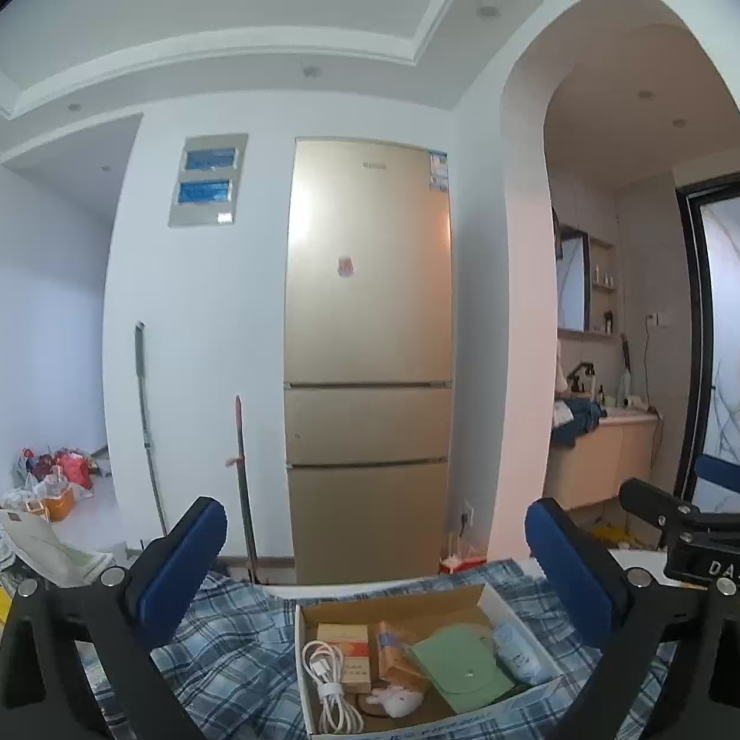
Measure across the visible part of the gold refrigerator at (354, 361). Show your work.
Actual size: about 51.7 cm
Edges: (284, 361), (451, 361)
Size in pixels = 451 - 284 = 167 px
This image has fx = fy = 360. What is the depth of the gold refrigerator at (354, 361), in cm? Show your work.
Distance = focal length * actual size / size in pixels = 360 * 51.7 / 167 = 111.4 cm
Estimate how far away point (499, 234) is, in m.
1.261
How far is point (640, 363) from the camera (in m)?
1.748
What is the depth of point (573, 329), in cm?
174.1
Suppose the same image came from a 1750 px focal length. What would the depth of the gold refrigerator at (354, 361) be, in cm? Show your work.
Distance = focal length * actual size / size in pixels = 1750 * 51.7 / 167 = 541.8 cm
